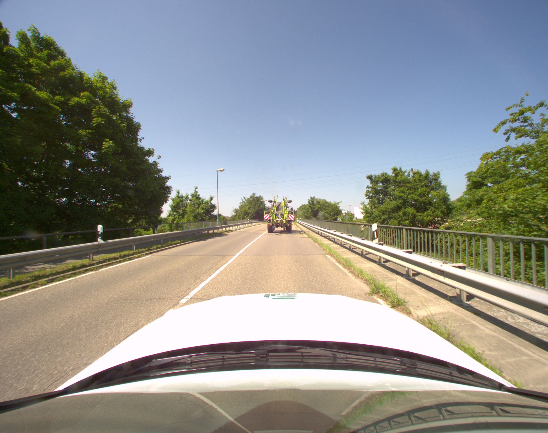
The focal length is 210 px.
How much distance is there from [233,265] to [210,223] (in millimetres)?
24108

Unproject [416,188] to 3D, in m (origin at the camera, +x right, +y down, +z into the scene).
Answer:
(21.48, -4.13, 31.80)

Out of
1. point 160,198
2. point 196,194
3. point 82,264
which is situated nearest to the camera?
point 82,264

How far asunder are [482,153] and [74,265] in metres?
14.0

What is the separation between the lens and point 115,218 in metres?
13.5

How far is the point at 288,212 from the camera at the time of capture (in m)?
17.6

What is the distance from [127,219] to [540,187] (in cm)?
2225

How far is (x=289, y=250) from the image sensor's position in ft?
30.3

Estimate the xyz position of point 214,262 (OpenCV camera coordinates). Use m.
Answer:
(-2.17, 1.62, 7.07)

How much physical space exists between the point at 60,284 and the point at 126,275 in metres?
1.27

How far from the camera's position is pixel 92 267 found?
20.6 feet

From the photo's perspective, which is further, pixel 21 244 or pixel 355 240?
pixel 21 244

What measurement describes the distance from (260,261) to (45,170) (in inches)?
443

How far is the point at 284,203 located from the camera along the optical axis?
1717 cm

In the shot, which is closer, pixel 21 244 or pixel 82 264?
pixel 82 264

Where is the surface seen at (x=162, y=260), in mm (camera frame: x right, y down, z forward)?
(-4329, 1664, 7716)

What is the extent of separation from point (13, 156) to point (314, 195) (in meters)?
41.2

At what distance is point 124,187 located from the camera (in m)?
12.3

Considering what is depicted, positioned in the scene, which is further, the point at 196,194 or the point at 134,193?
the point at 196,194

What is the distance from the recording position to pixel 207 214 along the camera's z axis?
34192 millimetres

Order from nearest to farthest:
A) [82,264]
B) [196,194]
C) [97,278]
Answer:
[97,278] < [82,264] < [196,194]

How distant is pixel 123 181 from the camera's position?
1362cm

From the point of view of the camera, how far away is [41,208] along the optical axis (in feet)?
32.9
